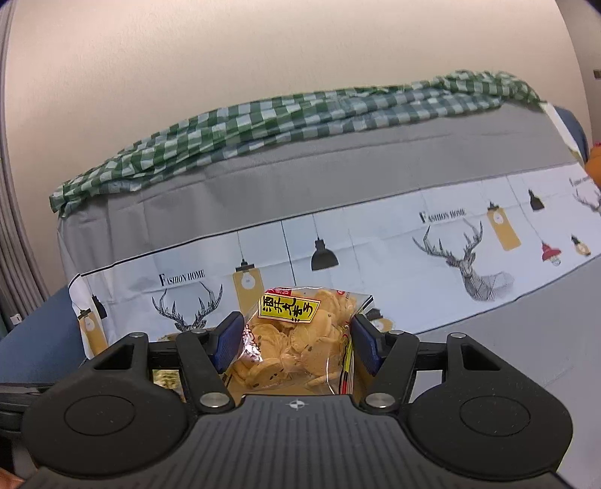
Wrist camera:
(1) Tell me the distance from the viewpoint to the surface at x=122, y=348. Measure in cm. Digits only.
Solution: 7.5
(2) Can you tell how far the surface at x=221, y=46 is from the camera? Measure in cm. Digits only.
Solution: 64.1
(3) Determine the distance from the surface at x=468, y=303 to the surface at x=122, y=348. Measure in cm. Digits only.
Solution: 56.4
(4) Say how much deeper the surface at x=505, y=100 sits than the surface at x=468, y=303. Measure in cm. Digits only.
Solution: 14.6
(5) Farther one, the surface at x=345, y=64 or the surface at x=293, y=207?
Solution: surface at x=345, y=64
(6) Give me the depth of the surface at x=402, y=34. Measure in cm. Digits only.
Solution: 65.9
